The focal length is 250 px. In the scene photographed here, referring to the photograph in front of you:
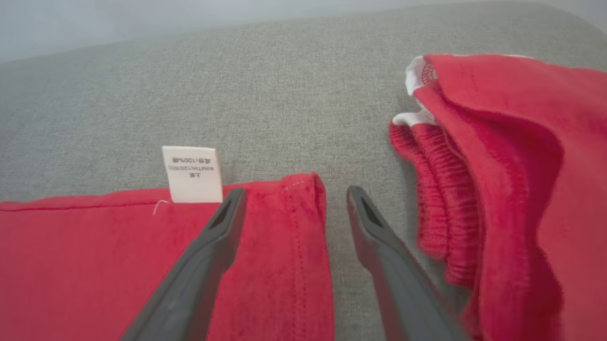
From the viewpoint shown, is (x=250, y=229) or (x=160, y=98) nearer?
(x=250, y=229)

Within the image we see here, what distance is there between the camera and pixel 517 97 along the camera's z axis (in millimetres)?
100

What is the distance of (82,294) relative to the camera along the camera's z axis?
11.9 cm

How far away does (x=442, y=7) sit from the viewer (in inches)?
9.37

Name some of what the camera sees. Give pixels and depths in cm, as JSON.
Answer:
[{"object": "pale blurred wall", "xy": [182, 14], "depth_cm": 37.4}]

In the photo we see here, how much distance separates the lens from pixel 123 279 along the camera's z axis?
0.120 m

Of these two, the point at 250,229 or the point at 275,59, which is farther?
the point at 275,59

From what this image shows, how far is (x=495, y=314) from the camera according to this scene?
71 mm

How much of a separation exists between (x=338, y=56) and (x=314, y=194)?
4.81 inches

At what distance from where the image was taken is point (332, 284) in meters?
0.113

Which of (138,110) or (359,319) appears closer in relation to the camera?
(359,319)

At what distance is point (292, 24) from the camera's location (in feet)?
0.779

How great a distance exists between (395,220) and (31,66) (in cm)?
38.7

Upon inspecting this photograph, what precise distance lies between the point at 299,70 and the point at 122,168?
137mm

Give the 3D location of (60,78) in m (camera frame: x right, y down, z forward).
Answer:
(-0.225, -0.086, 0.233)

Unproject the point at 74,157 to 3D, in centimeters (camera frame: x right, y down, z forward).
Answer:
(-15.6, -0.9, 17.1)

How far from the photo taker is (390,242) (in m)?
0.078

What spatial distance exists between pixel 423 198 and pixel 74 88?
0.288 meters
